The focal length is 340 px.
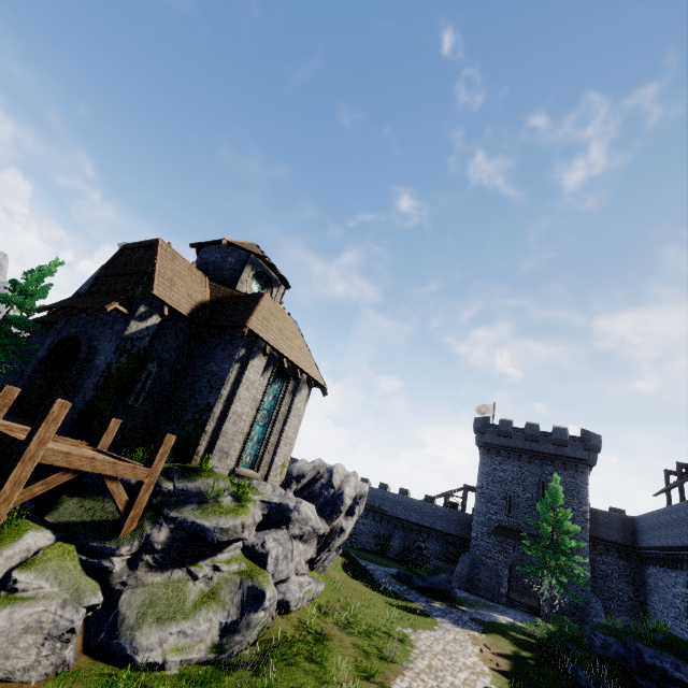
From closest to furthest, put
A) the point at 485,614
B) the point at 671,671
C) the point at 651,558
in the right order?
1. the point at 671,671
2. the point at 485,614
3. the point at 651,558

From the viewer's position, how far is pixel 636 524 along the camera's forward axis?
31.2 metres

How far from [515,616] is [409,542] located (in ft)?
49.3

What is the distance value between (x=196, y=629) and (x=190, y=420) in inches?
271

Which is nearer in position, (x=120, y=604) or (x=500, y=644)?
(x=120, y=604)

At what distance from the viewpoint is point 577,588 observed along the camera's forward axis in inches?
1181

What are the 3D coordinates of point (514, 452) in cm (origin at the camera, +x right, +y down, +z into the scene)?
(1828, 1159, 3691)

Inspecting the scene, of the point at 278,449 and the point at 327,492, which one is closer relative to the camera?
the point at 278,449

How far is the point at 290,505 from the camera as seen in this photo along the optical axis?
13.9 meters

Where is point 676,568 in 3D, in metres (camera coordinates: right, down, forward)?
(22.49, 15.15, 23.25)

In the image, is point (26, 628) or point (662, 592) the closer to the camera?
point (26, 628)

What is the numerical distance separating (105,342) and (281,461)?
923cm

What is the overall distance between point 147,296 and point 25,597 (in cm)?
996

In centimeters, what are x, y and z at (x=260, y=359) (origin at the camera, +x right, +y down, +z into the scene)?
(-373, 70, 1541)

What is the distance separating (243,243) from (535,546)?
2962 centimetres

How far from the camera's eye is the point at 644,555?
95.8 feet

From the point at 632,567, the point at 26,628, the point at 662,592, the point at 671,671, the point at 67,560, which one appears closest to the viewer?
the point at 26,628

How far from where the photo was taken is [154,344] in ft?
47.4

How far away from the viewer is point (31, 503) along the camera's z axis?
30.1ft

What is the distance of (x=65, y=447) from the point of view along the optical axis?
952 centimetres

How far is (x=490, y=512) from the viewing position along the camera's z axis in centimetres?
3531

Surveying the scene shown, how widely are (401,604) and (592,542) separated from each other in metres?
25.0

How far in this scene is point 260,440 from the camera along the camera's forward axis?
53.1ft
